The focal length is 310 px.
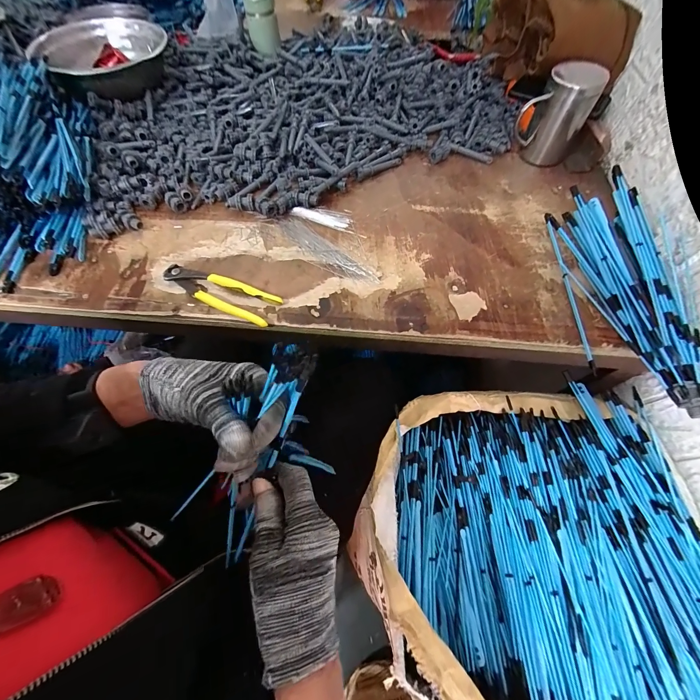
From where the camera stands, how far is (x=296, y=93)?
0.619 m

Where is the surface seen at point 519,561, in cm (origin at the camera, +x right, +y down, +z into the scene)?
(19.1, 23.8, 34.5)

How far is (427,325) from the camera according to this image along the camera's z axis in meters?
0.395

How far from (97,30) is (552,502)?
108.6cm

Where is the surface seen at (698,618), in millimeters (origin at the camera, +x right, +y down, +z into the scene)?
(335, 258, 294)

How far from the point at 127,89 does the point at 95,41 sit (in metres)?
0.197

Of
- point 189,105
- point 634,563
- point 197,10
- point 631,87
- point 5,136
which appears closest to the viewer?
point 634,563

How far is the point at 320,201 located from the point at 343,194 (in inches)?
1.77

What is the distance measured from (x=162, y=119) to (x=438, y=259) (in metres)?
0.574

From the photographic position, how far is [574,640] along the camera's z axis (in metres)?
0.302

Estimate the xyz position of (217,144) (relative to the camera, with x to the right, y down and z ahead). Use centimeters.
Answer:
(-23.4, -36.2, 54.1)

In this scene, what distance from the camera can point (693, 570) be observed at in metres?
0.312

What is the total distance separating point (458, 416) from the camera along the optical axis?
43.6 cm

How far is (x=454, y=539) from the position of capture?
1.227ft

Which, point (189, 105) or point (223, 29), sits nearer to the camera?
point (189, 105)

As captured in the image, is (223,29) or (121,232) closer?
(121,232)

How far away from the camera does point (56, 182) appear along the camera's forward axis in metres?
0.435

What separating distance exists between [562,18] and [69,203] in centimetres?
80.1

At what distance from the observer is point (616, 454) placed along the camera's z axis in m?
0.373

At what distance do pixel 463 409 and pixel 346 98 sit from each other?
0.627 m

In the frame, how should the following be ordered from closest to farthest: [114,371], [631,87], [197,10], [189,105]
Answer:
[114,371]
[631,87]
[189,105]
[197,10]

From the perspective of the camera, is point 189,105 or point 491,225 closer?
point 491,225

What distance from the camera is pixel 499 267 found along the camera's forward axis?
44.0 cm
